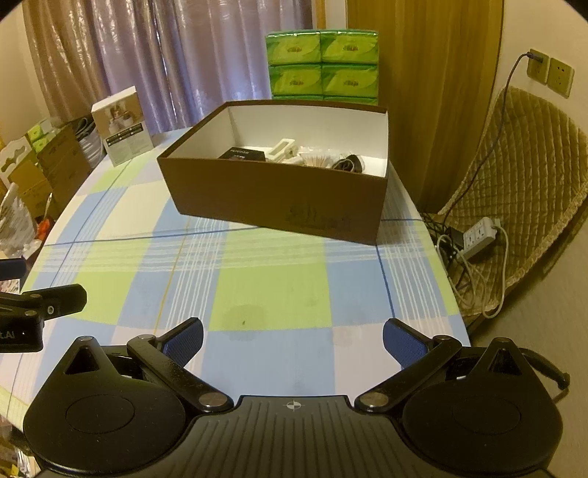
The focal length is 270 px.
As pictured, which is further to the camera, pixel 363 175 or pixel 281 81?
pixel 281 81

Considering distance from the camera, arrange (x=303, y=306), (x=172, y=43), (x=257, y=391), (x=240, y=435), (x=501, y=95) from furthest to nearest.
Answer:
(x=172, y=43) → (x=501, y=95) → (x=303, y=306) → (x=257, y=391) → (x=240, y=435)

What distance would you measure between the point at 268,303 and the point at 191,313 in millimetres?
100

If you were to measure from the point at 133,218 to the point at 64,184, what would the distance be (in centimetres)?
98.7

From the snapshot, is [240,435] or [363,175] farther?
[363,175]

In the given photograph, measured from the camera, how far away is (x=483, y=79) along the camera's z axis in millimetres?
576

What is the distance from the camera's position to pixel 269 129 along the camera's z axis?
0.54 meters

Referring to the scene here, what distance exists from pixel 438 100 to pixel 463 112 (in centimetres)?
11.2

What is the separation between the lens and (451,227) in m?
0.71

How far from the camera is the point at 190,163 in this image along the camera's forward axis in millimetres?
357

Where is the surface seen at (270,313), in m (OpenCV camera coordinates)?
(-0.026, 0.070, 0.321)

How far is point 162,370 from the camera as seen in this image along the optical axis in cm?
6.7

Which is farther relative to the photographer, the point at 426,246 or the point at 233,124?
the point at 233,124

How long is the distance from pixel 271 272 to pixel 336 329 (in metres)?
0.12

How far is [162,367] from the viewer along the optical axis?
0.07 meters

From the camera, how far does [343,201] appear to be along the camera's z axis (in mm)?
334

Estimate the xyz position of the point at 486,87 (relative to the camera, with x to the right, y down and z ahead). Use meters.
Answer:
(0.622, -0.531, 0.595)

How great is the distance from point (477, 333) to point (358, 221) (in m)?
0.84

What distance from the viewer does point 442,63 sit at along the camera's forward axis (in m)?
0.56

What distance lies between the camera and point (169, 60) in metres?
1.09

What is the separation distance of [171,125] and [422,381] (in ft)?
5.61

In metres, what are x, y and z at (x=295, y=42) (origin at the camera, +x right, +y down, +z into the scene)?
(0.006, -0.481, 0.493)

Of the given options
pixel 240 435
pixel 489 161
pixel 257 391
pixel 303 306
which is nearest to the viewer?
pixel 240 435
